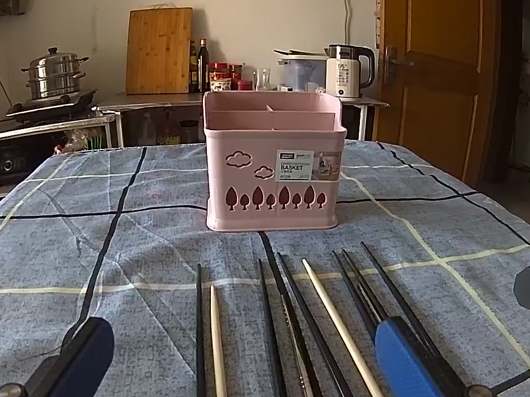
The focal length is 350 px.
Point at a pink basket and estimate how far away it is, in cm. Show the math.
Pixel: (274, 165)
Endpoints: (207, 162), (341, 159)
Apparent span = √((341 − 207)² + (162 − 159)²) = 134 px
Actual span ≈ 13.9 cm
Distance from the camera = focal length × actual span / apparent span = 350 × 13.9 / 134 = 36.3 cm
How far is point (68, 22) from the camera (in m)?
1.385
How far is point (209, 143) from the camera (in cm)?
34.2
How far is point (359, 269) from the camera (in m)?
0.309
